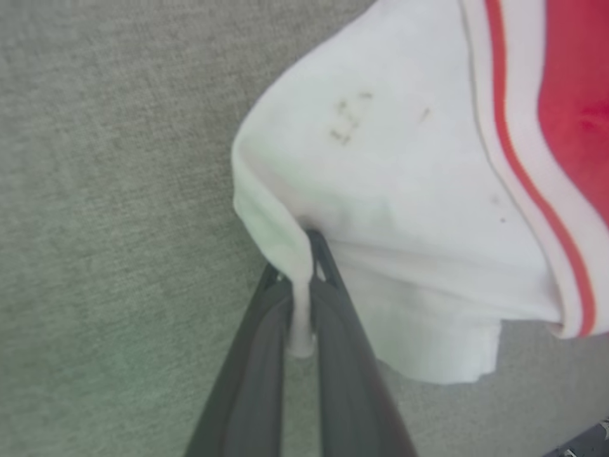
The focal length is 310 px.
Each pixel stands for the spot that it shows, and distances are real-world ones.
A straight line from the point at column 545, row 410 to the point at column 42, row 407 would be 0.20 m long.
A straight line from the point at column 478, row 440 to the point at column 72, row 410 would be 0.16 m long.
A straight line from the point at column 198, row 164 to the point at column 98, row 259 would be 0.04 m long.
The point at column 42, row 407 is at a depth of 0.09 m.
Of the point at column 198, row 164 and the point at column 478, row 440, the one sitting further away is the point at column 478, row 440.
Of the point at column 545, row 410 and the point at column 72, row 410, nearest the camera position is the point at column 72, row 410.
